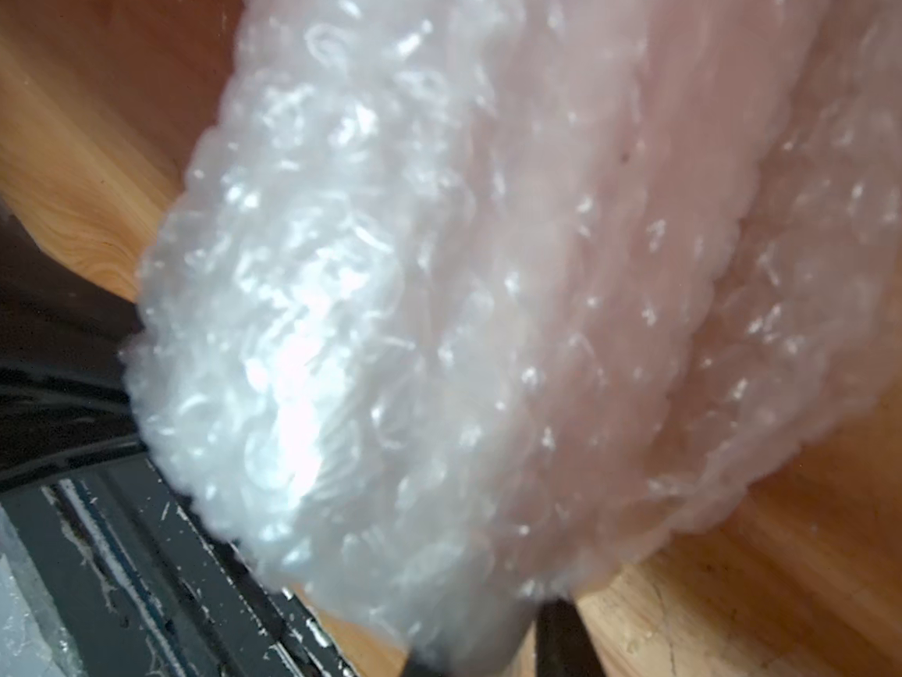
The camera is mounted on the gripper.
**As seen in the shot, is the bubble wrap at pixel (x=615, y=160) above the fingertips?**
yes

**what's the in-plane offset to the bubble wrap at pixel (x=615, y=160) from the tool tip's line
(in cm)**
right 1.1, up 7.6

